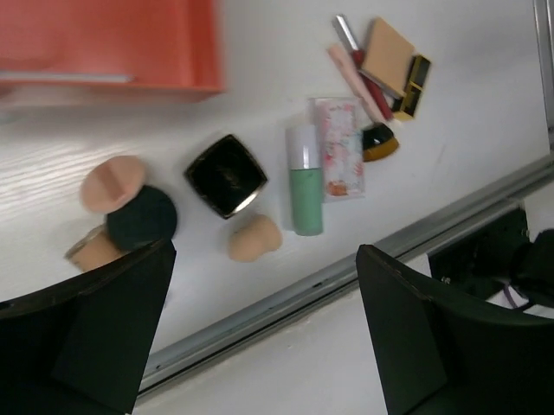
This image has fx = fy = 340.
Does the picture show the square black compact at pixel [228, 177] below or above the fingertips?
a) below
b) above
b
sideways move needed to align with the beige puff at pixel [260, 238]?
1.1 cm left
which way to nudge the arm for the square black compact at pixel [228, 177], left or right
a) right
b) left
b
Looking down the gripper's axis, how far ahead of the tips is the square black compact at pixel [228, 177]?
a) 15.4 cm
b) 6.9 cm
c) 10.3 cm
a
